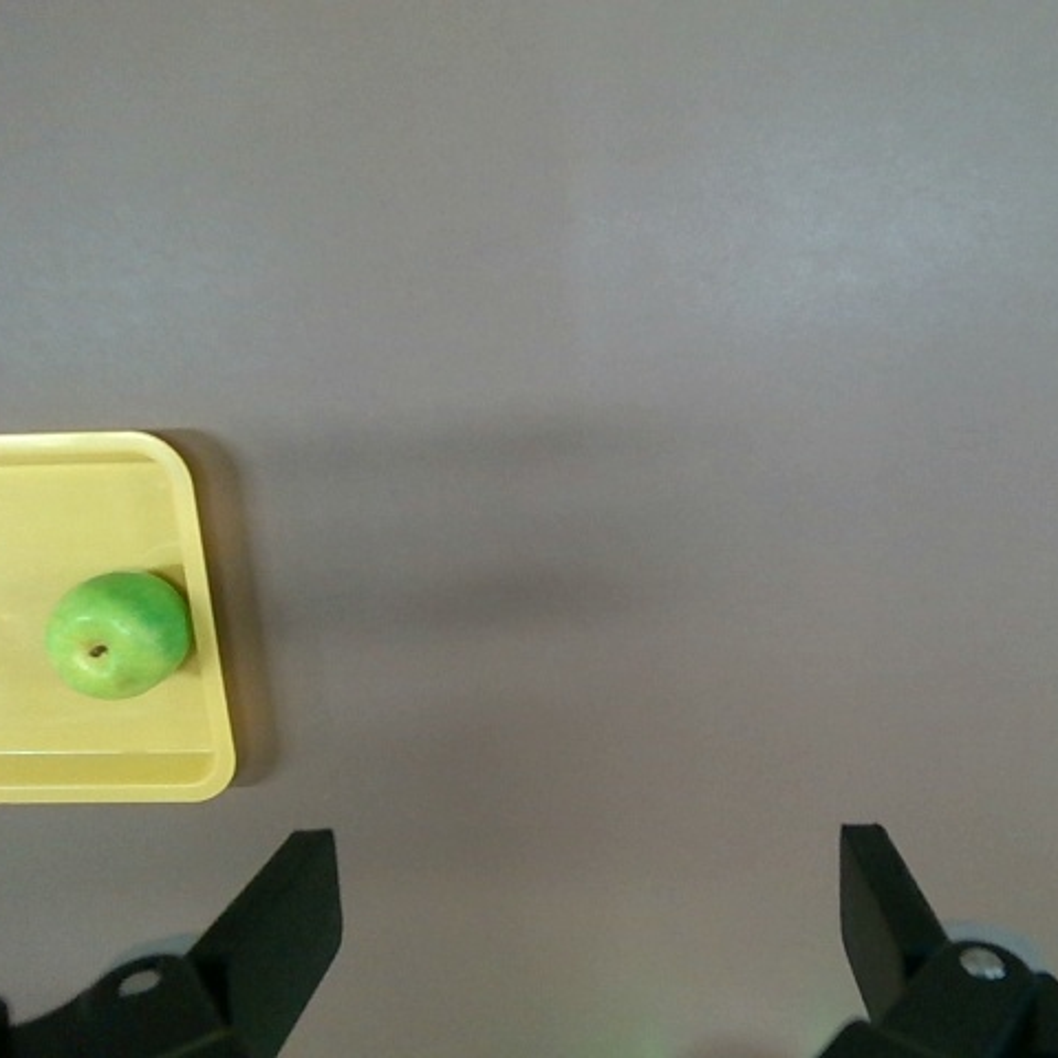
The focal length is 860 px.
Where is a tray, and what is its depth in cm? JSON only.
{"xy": [40, 512], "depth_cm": 57.7}
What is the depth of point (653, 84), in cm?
50.3
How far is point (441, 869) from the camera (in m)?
0.643
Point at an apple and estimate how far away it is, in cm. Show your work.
Location: (120, 629)
Edge pixels: (117, 571), (117, 697)
Apparent span = 697 − 571 = 126 px
Physical span ≈ 8.1 cm
Depth = focal length × physical span / apparent span = 860 × 8.1 / 126 = 55.3 cm
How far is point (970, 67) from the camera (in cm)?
49.3
